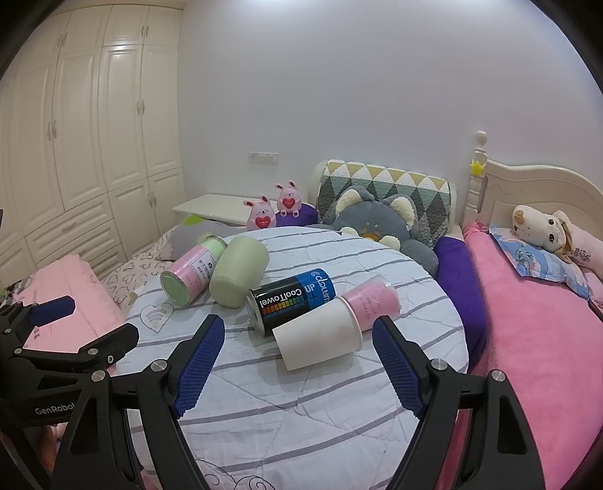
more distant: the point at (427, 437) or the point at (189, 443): The point at (189, 443)
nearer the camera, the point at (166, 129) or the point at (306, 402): The point at (306, 402)
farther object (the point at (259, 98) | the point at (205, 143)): The point at (205, 143)
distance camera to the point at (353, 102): 102.1 centimeters
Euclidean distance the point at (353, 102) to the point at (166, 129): 157.8 centimeters
